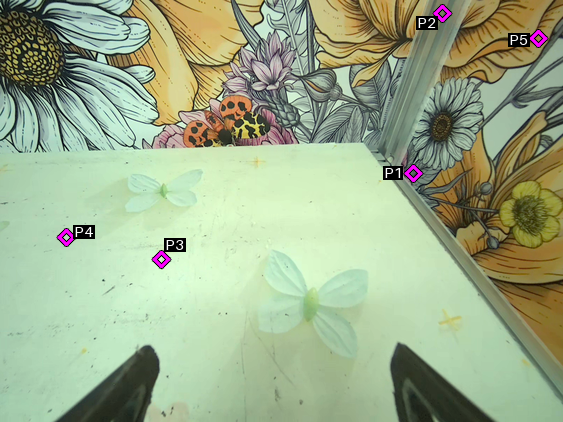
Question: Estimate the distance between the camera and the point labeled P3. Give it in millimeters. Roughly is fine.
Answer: 239 mm

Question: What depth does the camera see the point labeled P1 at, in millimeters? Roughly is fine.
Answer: 430 mm

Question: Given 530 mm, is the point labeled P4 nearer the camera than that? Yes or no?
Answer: yes

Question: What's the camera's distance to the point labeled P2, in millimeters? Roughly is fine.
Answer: 335 mm

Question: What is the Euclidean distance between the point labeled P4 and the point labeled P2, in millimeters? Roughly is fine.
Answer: 538 mm

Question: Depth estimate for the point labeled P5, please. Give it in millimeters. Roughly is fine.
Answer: 247 mm

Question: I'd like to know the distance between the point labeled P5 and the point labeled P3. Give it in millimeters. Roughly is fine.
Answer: 427 mm

